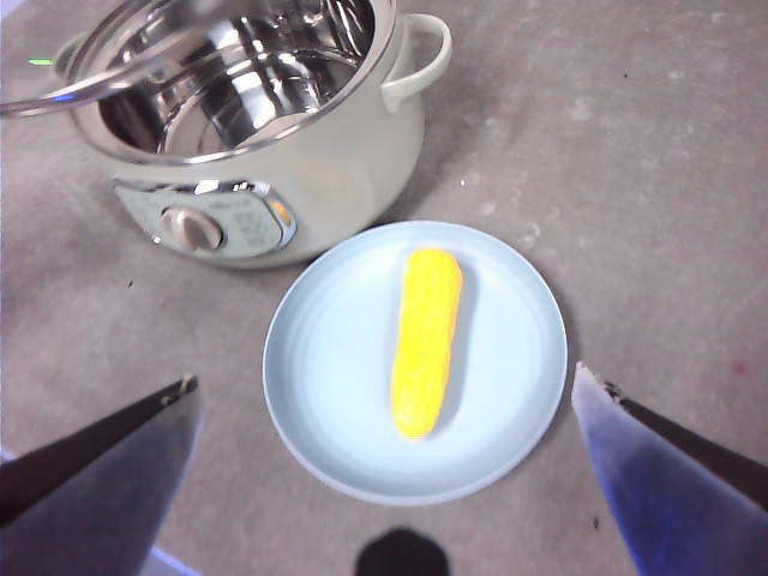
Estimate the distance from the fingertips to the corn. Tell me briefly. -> 0.206 m, roughly.
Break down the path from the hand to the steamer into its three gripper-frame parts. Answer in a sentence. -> Move 0.037 m to the left, 0.016 m up and 0.243 m forward.
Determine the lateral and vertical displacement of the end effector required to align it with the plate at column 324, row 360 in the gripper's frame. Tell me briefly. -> Shift 0.048 m to the left and 0.115 m down.
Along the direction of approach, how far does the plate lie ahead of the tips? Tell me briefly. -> That'd be 0.222 m.
